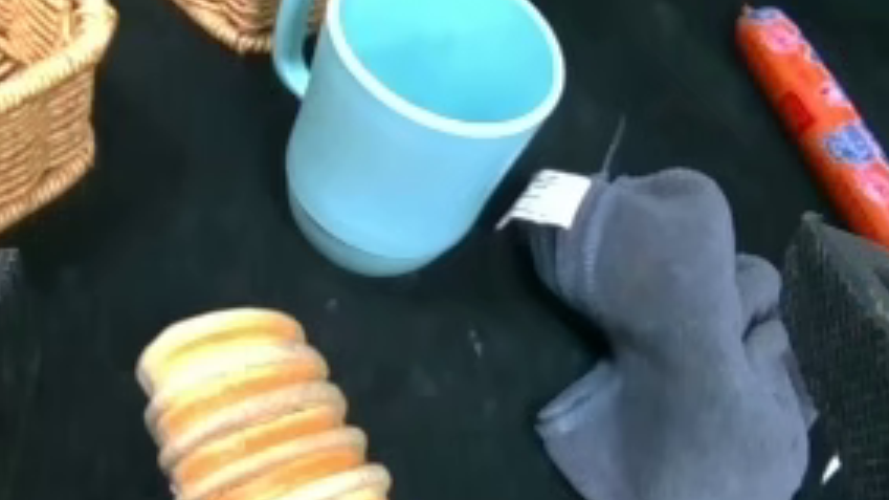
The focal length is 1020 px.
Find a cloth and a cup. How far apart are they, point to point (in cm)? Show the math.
Cloth: at (676, 429), depth ≈ 34.4 cm
Cup: at (397, 130), depth ≈ 31.1 cm
Difference in the image plane ≈ 13.6 cm
Depth difference = 34.4 − 31.1 = 3.3 cm
Straight-line distance = √(difference in the image plane² + depth difference²) = √(13.6² + 3.3²) = 14.0 cm
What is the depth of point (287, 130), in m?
0.410
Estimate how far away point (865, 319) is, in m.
0.104
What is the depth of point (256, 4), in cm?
41.0
